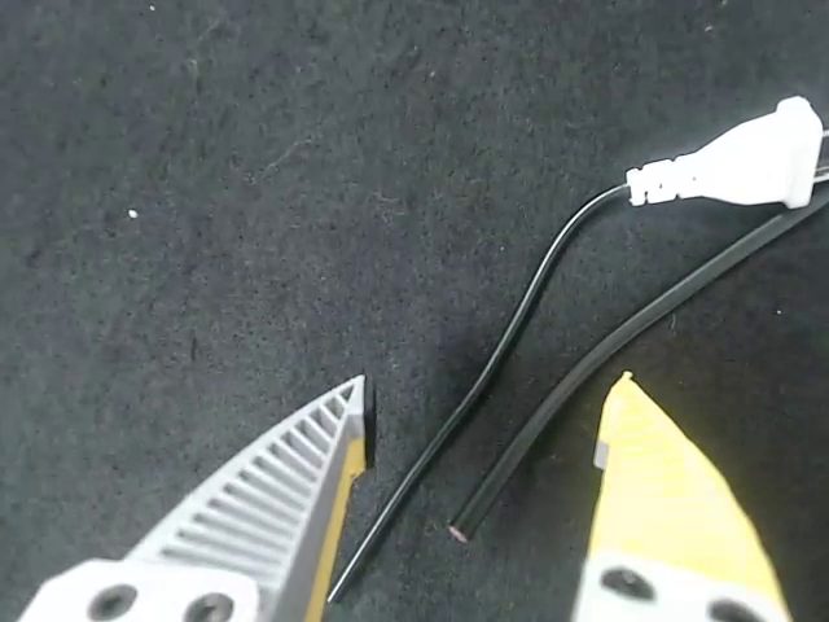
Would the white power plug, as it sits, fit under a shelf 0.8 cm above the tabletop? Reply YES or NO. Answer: NO
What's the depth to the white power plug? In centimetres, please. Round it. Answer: 13 cm
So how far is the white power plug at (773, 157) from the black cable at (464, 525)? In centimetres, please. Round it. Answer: 11 cm
